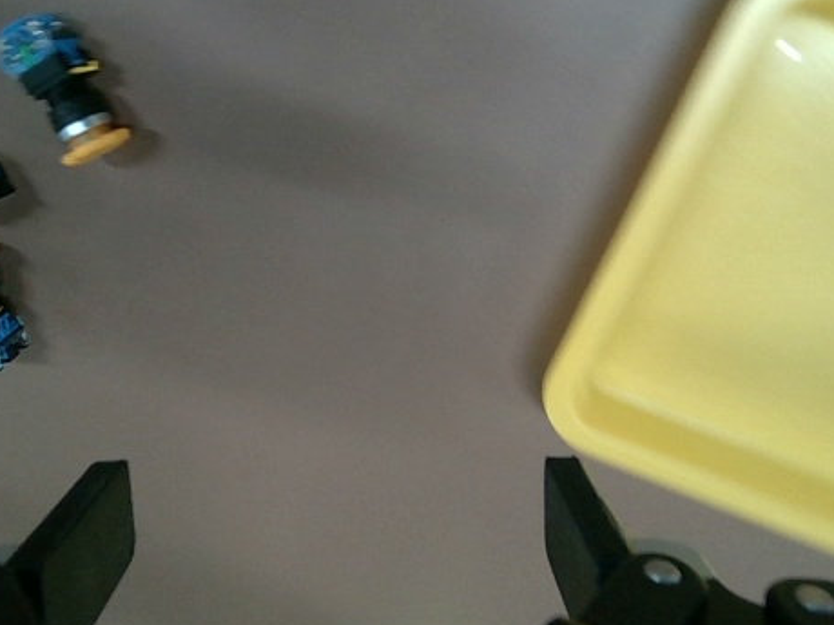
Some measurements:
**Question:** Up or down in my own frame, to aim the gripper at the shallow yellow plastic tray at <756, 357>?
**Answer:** It's down.

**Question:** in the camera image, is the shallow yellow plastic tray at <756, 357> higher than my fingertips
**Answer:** Yes.

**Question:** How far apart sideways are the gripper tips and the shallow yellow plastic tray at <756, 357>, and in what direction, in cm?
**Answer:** 20.9 centimetres right, roughly.

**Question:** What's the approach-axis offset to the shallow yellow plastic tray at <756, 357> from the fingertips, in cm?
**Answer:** Around 20.0 centimetres forward.

